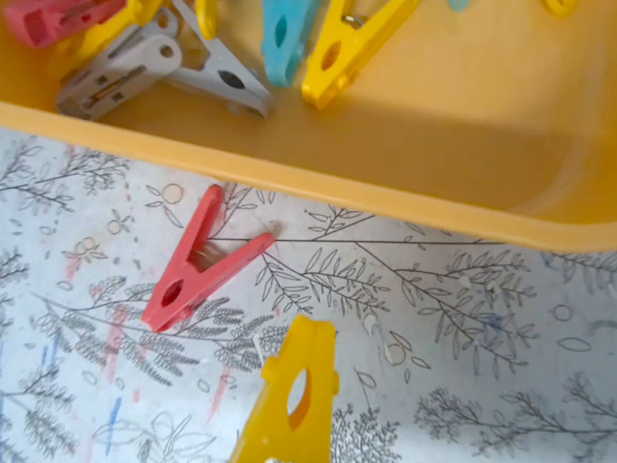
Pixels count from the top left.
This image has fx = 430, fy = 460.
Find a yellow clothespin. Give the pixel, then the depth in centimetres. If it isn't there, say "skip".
x=280, y=426, 8.9 cm
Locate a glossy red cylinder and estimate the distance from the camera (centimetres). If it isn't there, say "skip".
skip
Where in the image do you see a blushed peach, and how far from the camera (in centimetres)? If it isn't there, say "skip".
skip
